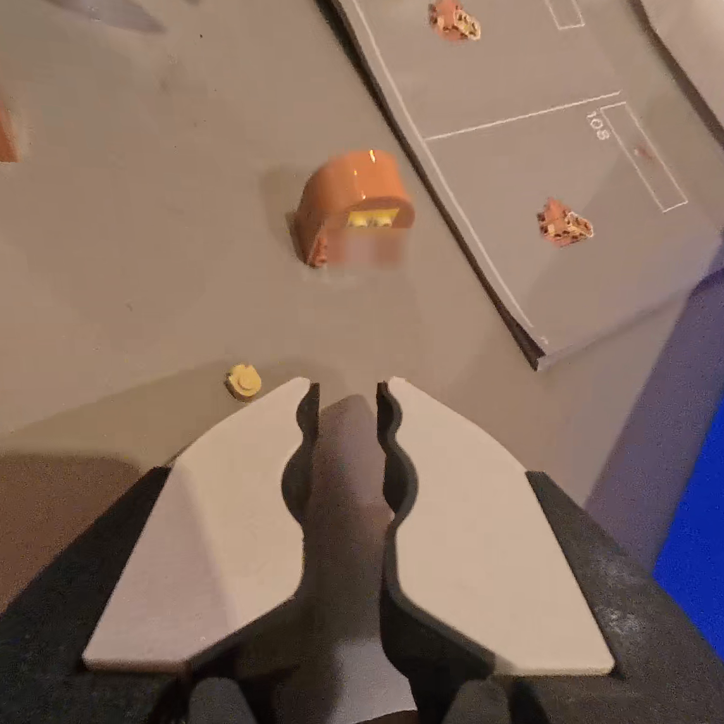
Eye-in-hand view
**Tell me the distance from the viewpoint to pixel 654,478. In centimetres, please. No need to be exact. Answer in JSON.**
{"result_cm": 18}

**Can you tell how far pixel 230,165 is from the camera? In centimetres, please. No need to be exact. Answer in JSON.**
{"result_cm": 18}

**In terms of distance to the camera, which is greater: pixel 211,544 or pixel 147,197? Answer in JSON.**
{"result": "pixel 147,197"}

